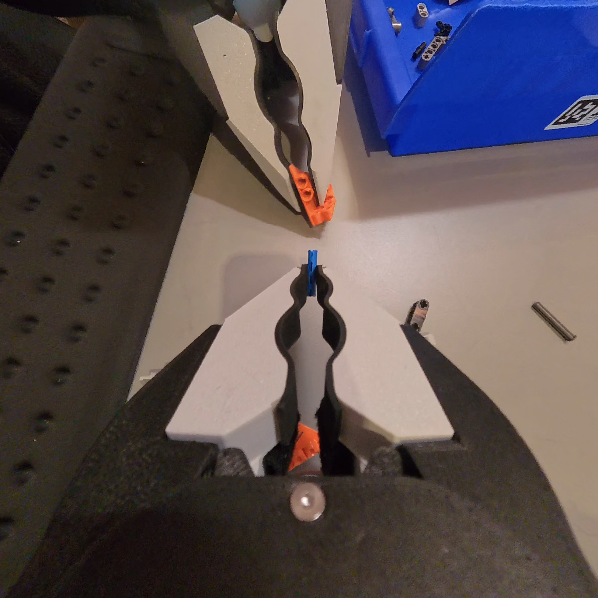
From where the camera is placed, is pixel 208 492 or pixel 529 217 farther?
pixel 529 217

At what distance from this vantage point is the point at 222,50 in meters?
0.15

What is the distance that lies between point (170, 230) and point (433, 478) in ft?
0.60

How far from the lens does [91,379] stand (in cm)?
15.4

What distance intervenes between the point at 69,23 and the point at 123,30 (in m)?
0.08

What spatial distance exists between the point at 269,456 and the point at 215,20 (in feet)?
0.72

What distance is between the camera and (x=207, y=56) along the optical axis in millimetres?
150

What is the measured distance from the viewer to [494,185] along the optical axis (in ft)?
0.71

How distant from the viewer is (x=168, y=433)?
6.5 centimetres

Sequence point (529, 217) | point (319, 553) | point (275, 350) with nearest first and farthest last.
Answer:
point (319, 553) < point (275, 350) < point (529, 217)

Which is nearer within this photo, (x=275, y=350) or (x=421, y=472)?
(x=421, y=472)

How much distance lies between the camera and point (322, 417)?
0.17 m

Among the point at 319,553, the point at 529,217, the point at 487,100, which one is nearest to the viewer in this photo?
the point at 319,553

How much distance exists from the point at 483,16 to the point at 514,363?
0.18 metres

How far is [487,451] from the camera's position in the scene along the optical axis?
5.9 cm

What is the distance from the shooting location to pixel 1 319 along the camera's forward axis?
157 mm

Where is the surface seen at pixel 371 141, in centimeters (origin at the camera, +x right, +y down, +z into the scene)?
(5.6, -11.9, 22.2)

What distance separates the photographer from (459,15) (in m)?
0.26

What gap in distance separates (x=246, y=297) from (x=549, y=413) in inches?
7.93

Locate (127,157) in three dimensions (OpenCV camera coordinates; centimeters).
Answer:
(-10.4, -8.6, 18.5)

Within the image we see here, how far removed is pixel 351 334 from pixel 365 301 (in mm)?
19

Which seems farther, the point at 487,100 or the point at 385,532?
the point at 487,100

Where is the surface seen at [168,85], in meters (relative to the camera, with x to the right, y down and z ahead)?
(-0.086, -0.142, 0.202)
